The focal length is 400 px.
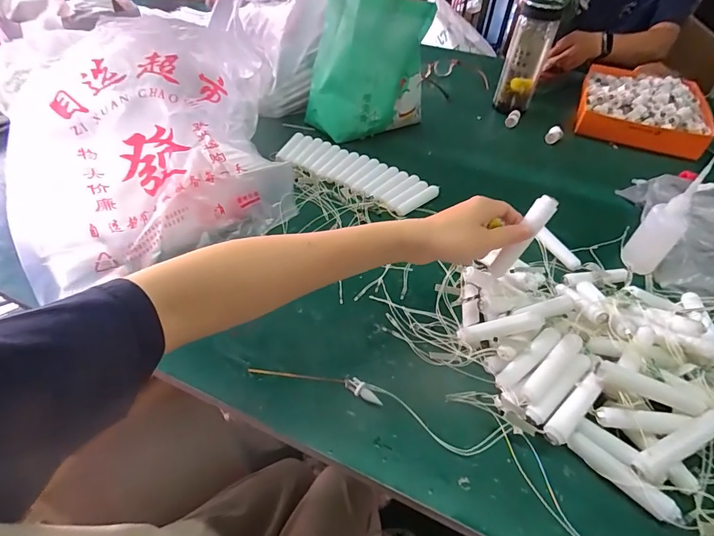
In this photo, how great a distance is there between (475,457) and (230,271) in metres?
0.273

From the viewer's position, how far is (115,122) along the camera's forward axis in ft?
1.607

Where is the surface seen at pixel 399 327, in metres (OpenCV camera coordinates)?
(0.049, 0.071, 0.473)

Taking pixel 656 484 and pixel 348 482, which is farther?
pixel 348 482

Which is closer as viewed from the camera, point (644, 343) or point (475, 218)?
point (475, 218)

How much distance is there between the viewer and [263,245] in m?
0.317

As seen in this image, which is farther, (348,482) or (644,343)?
(348,482)

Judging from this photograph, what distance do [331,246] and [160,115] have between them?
35.2 cm

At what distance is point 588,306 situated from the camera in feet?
1.483

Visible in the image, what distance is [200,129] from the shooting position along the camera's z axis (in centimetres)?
56.7

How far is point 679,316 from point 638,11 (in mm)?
1119

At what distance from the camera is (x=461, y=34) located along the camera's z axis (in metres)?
2.084

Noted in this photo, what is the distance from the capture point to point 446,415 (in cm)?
39.6

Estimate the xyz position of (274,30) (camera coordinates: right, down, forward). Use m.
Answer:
(-0.155, -0.442, 0.751)

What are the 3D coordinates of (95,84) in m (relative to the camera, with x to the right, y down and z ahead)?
(-0.325, -0.226, 0.491)

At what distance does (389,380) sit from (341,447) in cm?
8.8

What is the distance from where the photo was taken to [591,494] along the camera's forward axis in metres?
0.353

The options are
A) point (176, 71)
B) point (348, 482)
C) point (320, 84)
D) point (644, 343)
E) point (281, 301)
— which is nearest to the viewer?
point (281, 301)

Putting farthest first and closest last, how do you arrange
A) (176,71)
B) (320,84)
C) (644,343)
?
(320,84)
(176,71)
(644,343)

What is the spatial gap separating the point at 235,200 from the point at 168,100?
149 mm

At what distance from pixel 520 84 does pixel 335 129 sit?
0.421 m

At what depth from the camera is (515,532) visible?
32.8cm

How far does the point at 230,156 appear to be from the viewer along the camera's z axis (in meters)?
0.549
